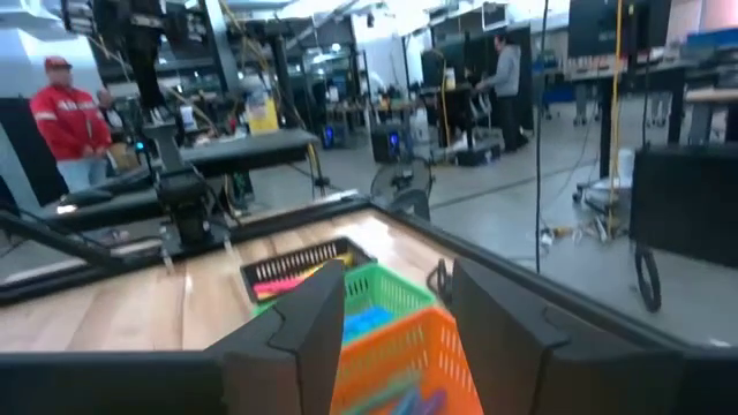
How deep is the orange bin located at (416, 345) relative to the fingertips, in the gripper's pointing direction?
roughly 7.1 in

In this wrist-cam shot, is the orange bin located at (416, 345) on the left or the right side of the fingers?
right

Along the gripper frame's vertical axis, how far is the orange bin located at (416, 345) from where the gripper points?
down 7.1 in

